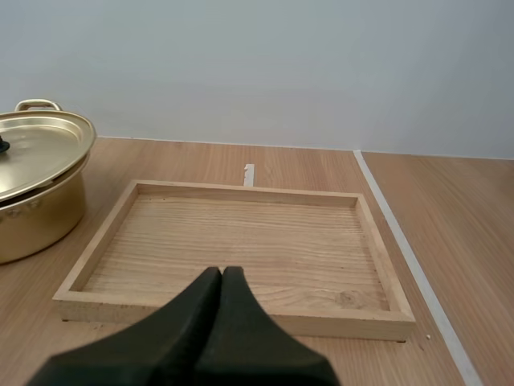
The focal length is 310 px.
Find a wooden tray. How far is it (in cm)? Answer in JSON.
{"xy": [241, 233], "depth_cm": 31.0}
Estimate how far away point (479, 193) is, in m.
0.407
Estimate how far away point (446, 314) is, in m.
0.254
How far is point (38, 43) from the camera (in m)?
0.406
